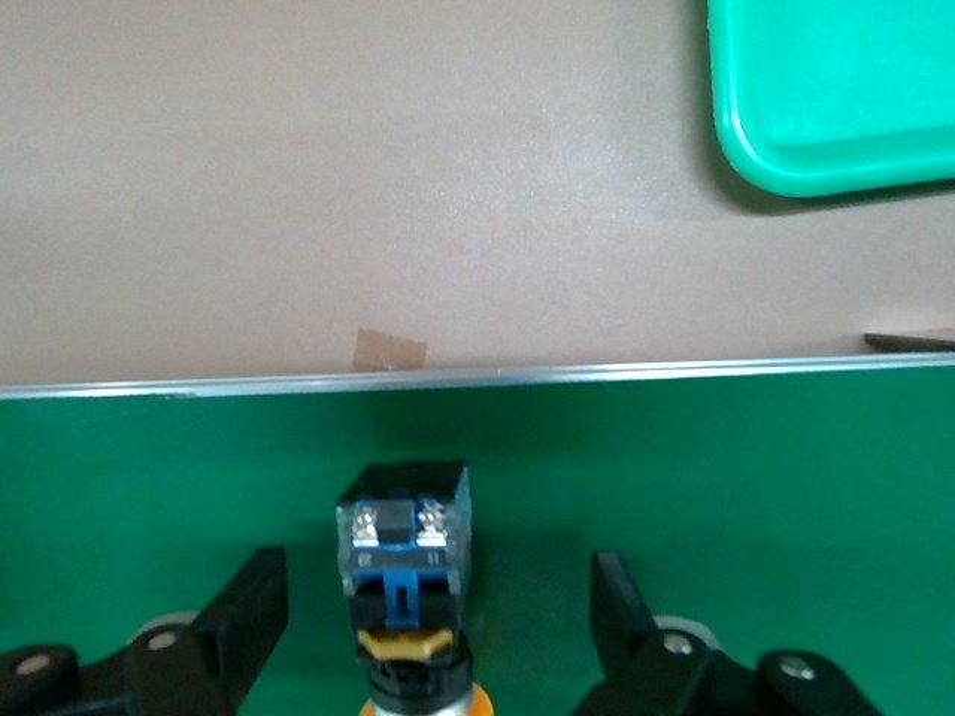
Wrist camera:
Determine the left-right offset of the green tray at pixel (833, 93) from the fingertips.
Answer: Looks like 14.3 cm right.
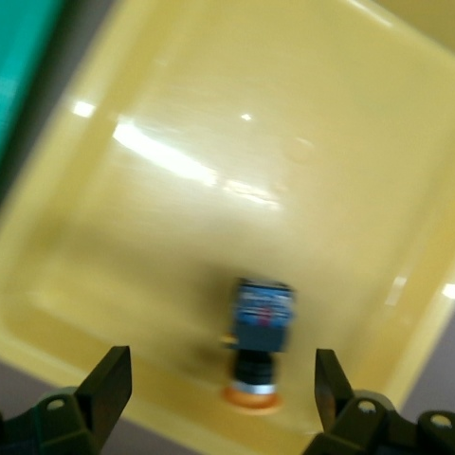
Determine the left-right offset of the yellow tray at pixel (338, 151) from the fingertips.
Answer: Looks like 7.2 cm right.
